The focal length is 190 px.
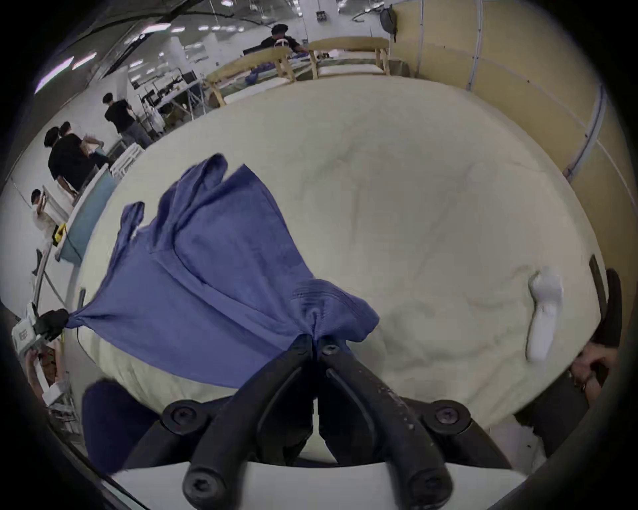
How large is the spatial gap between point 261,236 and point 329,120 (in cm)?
33.5

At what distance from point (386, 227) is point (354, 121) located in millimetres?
300

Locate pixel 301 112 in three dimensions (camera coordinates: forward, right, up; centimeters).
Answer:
(41.6, -4.8, 39.0)

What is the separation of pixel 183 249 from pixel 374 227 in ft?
0.92

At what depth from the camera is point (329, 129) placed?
13.48 inches

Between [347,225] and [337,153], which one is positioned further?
[337,153]

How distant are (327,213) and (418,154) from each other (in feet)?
0.69

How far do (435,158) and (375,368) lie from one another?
0.34 meters

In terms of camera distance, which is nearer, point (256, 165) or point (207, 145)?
point (256, 165)

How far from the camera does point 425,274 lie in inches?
7.26

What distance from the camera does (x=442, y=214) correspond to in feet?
0.70

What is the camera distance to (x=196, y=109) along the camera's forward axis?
124.8 cm

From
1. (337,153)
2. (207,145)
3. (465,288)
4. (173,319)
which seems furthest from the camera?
(207,145)

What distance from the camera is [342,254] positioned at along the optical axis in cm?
21.1

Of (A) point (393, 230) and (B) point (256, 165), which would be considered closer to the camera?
(A) point (393, 230)

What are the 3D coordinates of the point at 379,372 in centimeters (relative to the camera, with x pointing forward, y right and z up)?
(15.1, 5.8, -11.1)

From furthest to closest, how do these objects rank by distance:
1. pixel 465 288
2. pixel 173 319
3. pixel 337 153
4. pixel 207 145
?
pixel 207 145 → pixel 337 153 → pixel 173 319 → pixel 465 288

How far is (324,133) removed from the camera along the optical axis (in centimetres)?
33.7

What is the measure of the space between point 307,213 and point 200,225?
170 mm

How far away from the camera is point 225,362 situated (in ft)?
0.61

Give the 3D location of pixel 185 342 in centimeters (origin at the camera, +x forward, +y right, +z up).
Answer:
(20.0, -18.6, -12.0)

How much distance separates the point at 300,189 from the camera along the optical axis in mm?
268

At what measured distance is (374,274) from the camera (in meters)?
0.20
